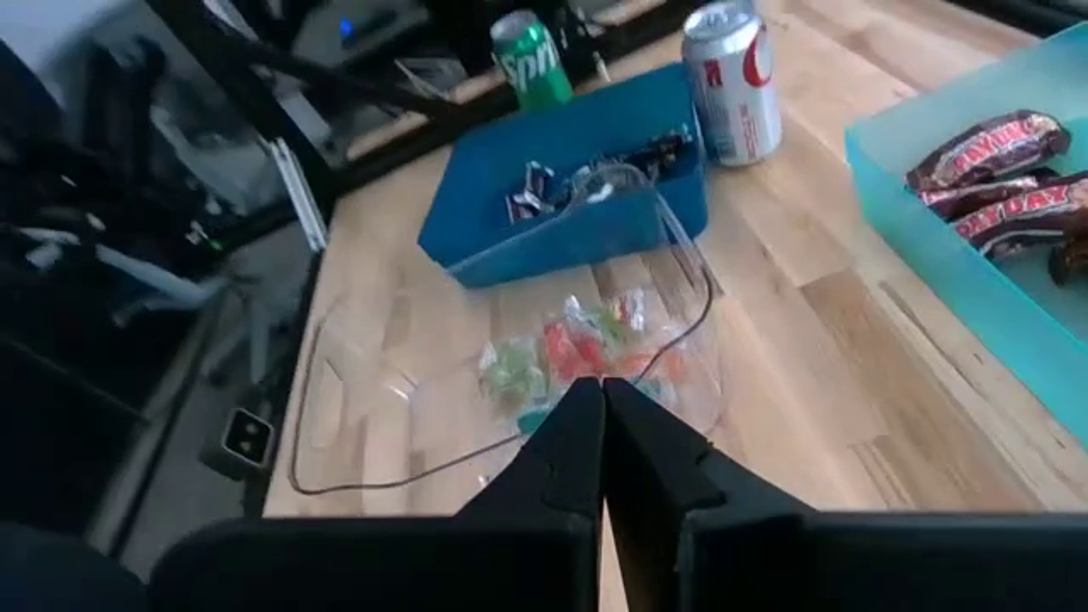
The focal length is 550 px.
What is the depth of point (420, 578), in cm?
3.6
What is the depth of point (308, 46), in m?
1.282
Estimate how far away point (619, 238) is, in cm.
45.6
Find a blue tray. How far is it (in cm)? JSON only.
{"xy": [493, 252], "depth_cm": 47.9}
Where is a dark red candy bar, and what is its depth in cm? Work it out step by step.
Position in the image: (1041, 215)
Edges: (1019, 195), (1037, 242)
Size in the image = sqrt((1037 - 1019)^2 + (242 - 195)^2) = 50 px
Physical size ≈ 2.9 cm
Depth = focal length * physical size / size in the image = 550 * 2.9 / 50 = 31.9 cm
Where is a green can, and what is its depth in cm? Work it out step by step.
Position in the image: (527, 53)
Edges: (506, 73), (556, 48)
Size in the image = sqrt((556 - 506)^2 + (73 - 48)^2) = 56 px
Physical size ≈ 6.2 cm
Depth = focal length * physical size / size in the image = 550 * 6.2 / 56 = 60.9 cm
